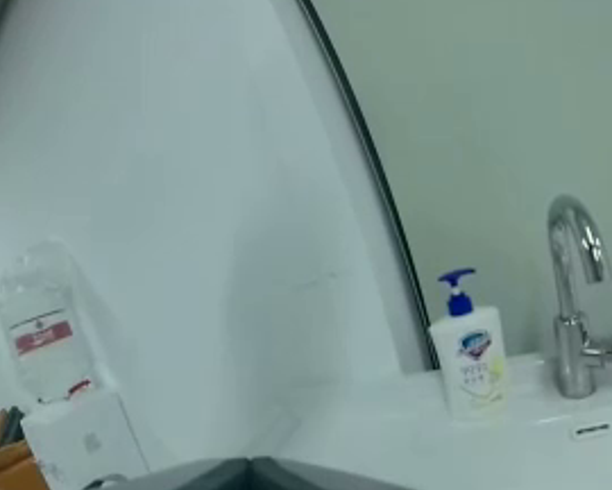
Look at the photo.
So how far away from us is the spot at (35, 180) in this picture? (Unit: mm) approximately 1127 mm
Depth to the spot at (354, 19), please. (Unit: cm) approximately 66.7 cm
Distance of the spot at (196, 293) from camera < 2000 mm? yes
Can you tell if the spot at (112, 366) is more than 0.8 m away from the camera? yes
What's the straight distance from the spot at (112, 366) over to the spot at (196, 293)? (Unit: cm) approximately 56.3 cm
